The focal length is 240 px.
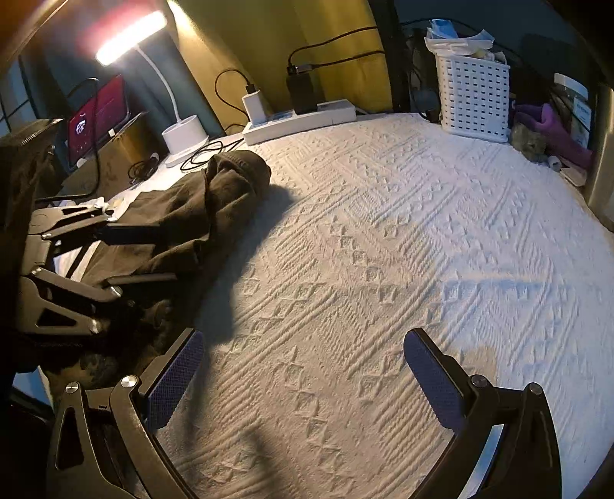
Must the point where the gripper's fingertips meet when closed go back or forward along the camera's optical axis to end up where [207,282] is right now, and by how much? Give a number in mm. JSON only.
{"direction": "forward", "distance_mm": 39}

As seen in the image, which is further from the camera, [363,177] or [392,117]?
[392,117]

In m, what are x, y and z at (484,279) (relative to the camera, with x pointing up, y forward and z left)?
(-0.010, 0.117, -0.111)

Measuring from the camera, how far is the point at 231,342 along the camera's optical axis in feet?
0.457

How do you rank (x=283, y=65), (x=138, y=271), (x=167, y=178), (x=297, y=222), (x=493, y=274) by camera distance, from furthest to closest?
(x=167, y=178)
(x=283, y=65)
(x=297, y=222)
(x=138, y=271)
(x=493, y=274)

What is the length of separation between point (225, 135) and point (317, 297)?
469mm

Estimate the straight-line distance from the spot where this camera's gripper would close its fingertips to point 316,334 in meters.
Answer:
0.007

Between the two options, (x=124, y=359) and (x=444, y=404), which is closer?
(x=444, y=404)

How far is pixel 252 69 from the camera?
0.978ft

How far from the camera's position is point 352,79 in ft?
0.955

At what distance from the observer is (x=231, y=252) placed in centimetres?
18.9

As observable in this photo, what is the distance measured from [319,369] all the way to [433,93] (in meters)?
0.403

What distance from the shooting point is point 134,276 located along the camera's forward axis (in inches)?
4.67

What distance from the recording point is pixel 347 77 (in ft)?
0.956

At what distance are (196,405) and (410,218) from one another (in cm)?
19.5

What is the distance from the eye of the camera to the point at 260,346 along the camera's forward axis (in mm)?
133

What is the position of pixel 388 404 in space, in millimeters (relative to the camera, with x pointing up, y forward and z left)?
(-68, 95, -40)

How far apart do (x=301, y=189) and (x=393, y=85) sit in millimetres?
260

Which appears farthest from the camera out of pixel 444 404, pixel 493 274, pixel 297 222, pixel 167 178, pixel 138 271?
pixel 167 178

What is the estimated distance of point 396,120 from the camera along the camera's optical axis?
295mm

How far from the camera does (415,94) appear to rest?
27.7 cm

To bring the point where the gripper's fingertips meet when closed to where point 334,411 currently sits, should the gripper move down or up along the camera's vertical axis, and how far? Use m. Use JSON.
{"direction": "down", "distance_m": 0.036}

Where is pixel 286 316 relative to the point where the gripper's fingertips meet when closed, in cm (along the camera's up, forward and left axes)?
(0.4, 1.3, 1.3)

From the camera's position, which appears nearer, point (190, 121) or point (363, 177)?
point (363, 177)

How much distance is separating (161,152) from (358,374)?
0.636 meters

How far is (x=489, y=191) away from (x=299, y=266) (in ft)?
0.600

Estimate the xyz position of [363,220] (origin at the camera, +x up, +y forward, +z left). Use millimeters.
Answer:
(33, 176, -45)
